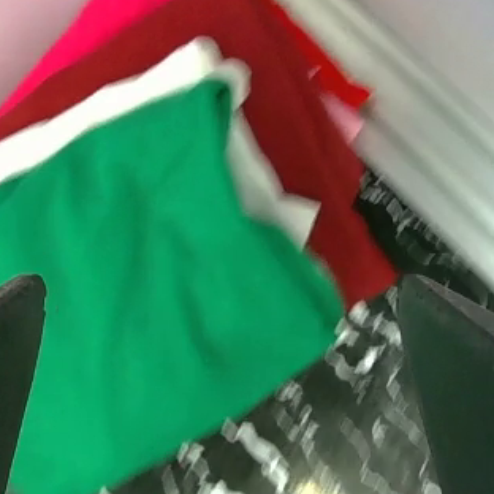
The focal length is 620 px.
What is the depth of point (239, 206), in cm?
31.6
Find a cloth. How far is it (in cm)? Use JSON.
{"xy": [317, 165], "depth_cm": 37.1}
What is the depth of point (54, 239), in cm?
34.3
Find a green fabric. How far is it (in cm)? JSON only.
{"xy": [186, 307], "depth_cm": 33.7}
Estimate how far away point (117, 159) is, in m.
0.33
